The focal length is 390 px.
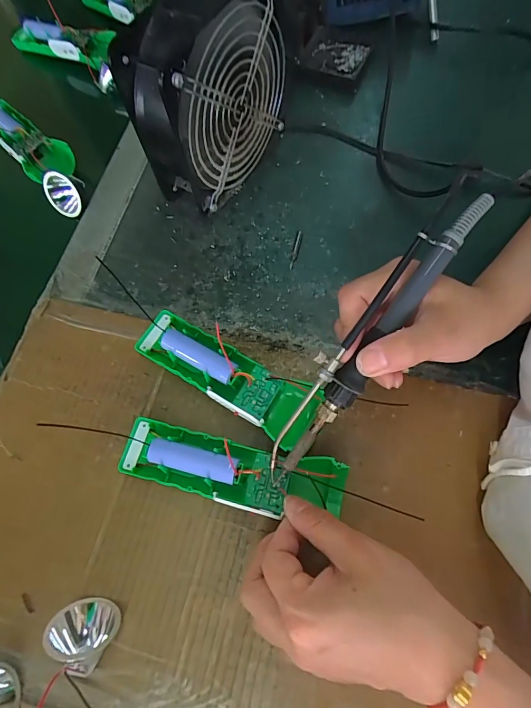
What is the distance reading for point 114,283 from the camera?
35.1 centimetres

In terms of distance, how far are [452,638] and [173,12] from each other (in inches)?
14.87

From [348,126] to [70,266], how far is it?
11.94 inches

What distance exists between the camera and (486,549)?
0.855 feet

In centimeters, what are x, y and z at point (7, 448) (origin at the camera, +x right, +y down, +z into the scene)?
(-19.6, 7.2, 29.7)

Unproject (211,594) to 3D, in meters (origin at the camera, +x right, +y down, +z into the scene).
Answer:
(-0.036, 0.162, 0.263)

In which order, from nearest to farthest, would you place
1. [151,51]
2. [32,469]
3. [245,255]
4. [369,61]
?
1. [151,51]
2. [32,469]
3. [245,255]
4. [369,61]

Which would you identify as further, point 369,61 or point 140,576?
point 369,61

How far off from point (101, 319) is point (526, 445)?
32.4 centimetres

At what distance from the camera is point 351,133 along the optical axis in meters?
0.39

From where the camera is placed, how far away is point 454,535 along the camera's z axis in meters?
0.27

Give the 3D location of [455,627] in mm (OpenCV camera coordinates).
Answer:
(89, 128, 183)

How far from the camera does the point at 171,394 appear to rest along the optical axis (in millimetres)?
314

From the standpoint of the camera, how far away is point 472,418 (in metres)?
0.30

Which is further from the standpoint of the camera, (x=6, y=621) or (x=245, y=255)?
(x=245, y=255)

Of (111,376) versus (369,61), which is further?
(369,61)

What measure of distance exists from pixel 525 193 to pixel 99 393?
1.390ft

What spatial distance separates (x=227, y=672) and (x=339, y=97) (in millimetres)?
506

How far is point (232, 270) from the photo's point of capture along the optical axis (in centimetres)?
35.7

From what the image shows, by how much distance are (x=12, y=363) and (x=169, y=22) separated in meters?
0.27

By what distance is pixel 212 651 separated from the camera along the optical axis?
0.823 ft

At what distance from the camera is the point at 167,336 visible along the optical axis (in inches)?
11.97

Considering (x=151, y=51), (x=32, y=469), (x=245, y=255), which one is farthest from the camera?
(x=245, y=255)
